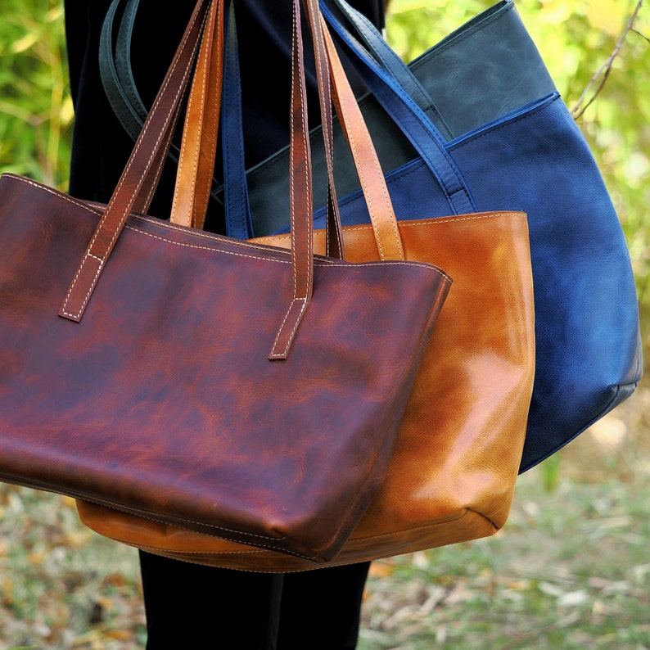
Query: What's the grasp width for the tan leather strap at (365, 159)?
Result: 2.1 centimetres.
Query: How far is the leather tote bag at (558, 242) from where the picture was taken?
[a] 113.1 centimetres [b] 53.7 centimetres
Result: [a]
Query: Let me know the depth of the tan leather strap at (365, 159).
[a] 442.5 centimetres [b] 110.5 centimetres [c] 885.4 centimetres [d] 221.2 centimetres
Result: [b]
